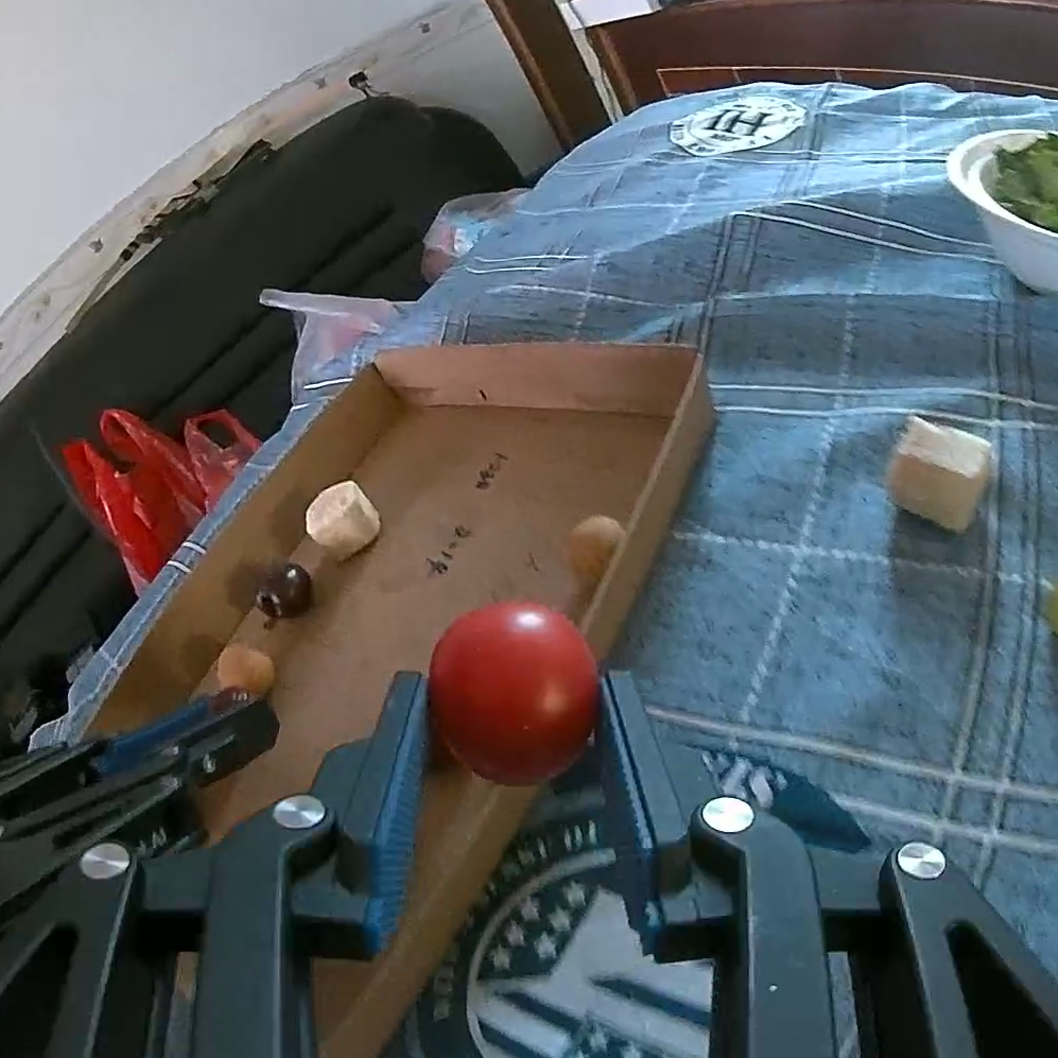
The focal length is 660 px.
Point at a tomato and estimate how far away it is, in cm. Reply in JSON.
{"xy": [513, 674], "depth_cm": 10.7}
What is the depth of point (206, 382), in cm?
101.2
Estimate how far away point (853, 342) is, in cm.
25.2
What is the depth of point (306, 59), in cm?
108.2
